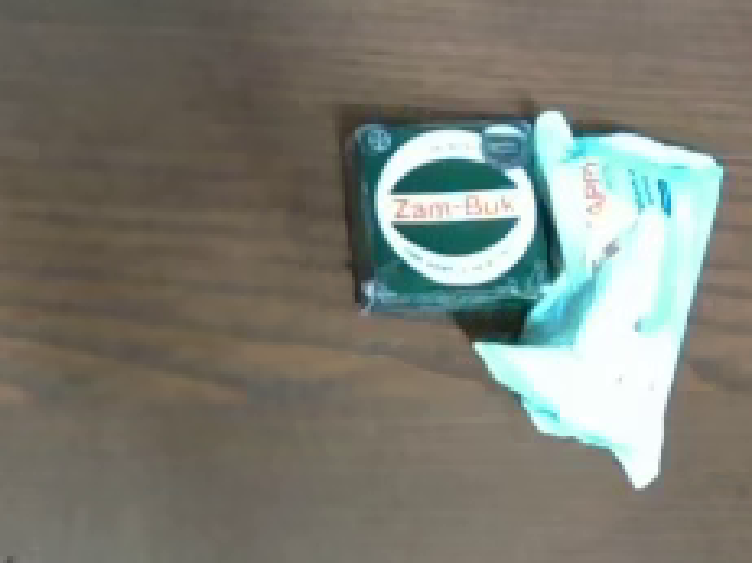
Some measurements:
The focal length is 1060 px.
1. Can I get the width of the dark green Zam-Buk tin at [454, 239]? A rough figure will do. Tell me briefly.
Roughly 6 centimeters.
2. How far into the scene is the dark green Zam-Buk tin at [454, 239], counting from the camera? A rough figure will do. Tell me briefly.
It's roughly 36 centimeters from the lens.
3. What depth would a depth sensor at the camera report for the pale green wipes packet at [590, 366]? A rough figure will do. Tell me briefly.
About 35 centimeters.
